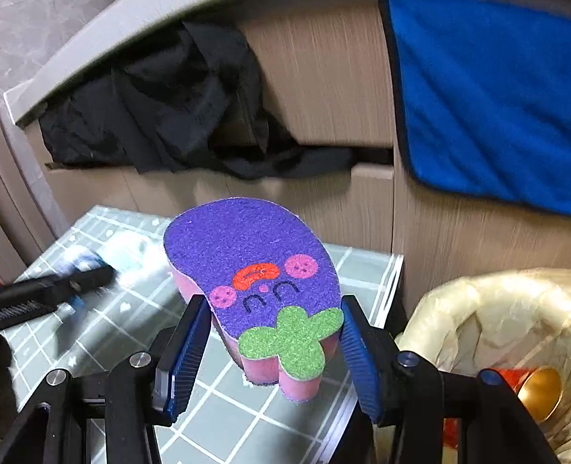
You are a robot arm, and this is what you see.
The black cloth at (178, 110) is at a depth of 316 millimeters.
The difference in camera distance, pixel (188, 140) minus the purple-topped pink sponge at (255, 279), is 188 millimeters.
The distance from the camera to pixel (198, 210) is 153 millimeters.
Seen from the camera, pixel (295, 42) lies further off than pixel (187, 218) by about 73 millimeters.
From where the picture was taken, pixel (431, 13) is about 154 millimeters away.
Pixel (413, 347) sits 218 millimeters from the camera.
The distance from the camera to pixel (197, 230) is 143 millimeters.
